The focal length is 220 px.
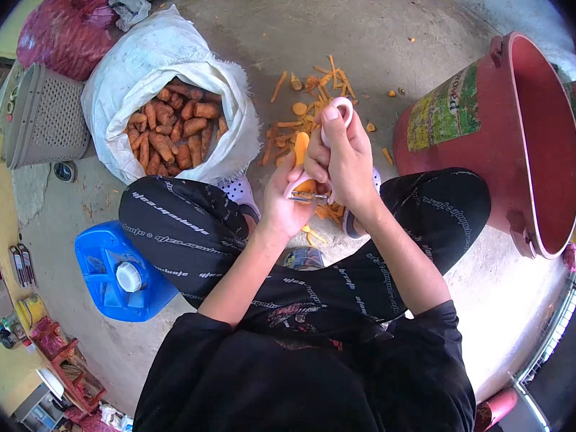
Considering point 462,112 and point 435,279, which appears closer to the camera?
point 435,279

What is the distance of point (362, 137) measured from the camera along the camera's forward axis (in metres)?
0.22

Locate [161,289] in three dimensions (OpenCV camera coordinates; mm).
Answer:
(-323, 189, 477)

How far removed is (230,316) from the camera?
0.999ft

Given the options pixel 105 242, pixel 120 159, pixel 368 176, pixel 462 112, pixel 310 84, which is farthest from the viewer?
pixel 310 84

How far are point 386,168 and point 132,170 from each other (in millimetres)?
802

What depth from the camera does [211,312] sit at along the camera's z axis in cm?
30.1

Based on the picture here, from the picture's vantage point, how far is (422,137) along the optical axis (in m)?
0.44

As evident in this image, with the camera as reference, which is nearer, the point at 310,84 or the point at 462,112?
the point at 462,112

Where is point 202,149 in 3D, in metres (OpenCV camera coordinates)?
(-0.279, -0.217, 0.666)

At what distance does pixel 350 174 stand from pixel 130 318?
1.995ft

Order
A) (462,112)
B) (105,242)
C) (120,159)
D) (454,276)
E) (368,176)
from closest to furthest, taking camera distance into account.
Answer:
(368,176) < (462,112) < (105,242) < (120,159) < (454,276)

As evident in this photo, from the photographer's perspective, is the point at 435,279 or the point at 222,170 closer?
the point at 435,279

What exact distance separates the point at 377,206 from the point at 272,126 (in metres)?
0.53

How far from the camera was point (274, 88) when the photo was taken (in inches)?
25.35

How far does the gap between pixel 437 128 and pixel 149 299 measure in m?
0.77

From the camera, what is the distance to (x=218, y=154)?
0.54 metres

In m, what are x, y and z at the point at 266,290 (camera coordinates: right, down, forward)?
(-0.038, 0.131, 0.372)

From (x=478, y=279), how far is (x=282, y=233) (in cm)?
105.6

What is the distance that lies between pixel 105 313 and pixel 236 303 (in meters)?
0.50

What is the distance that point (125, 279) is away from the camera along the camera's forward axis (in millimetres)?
392

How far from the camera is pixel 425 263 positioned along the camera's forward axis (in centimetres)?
25.2

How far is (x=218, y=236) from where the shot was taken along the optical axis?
35.6cm
